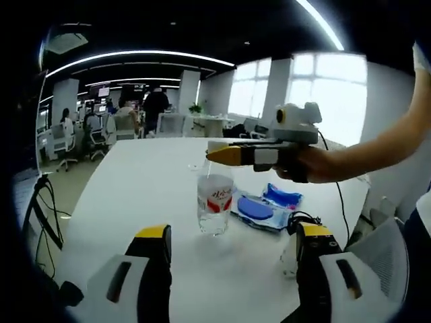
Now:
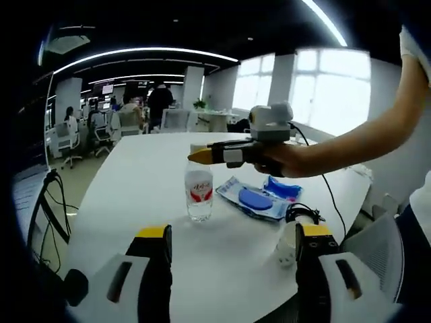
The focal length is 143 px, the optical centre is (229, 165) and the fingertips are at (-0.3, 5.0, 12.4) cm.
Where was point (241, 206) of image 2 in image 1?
[241, 216]
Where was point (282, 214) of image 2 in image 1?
[284, 224]
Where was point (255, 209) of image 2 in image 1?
[255, 219]
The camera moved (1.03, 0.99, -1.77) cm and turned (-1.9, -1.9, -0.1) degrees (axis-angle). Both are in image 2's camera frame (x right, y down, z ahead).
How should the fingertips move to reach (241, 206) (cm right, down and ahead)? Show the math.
In image 1: (241, 216)
Lens distortion: small
Without the rotation = (241, 216) rotated by (1.9, 1.9, 0.1) degrees = (246, 211)
Parallax in x = 246 - 241 = 5 px, too small to triangulate
Depth by eye: about 37.0 cm
Right of the camera: about 3.1 cm
Down from the camera: about 10.9 cm
Offset = (right, down, depth) - fingertips = (3.1, 10.9, 37.0) - (-0.3, 5.0, 12.4) = (3.4, 5.9, 24.6) cm
Between the fingers? no
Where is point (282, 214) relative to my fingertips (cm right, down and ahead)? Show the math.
In image 1: (284, 224)
Lens distortion: too large to triangulate
Depth by eye: about 33.2 cm
Right of the camera: about 13.5 cm
Down from the camera: about 12.5 cm
Offset = (right, down, depth) - fingertips = (13.5, 12.5, 33.2) - (-0.3, 5.0, 12.4) = (13.8, 7.5, 20.8) cm
Between the fingers? no
